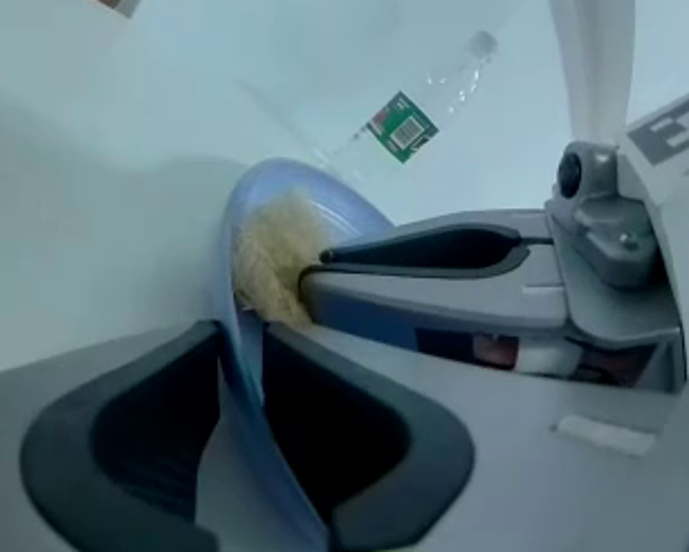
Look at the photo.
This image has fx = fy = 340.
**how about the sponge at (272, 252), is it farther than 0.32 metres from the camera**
no

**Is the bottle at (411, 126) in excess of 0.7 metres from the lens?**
no

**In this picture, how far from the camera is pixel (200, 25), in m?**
Pixel (200, 25) appears at a camera distance of 0.250 metres.

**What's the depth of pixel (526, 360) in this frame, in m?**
From the viewpoint of this photo, pixel (526, 360) is 0.115 metres away.

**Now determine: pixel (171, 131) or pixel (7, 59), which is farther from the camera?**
Of pixel (171, 131) and pixel (7, 59), the more distant from the viewpoint is pixel (171, 131).

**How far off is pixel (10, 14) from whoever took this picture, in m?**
Seen from the camera, pixel (10, 14) lies at a depth of 0.095 metres.

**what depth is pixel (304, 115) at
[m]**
Pixel (304, 115) is at a depth of 0.410 metres.

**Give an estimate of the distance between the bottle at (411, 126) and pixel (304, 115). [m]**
The actual distance between the bottle at (411, 126) and pixel (304, 115) is close to 0.149 metres.

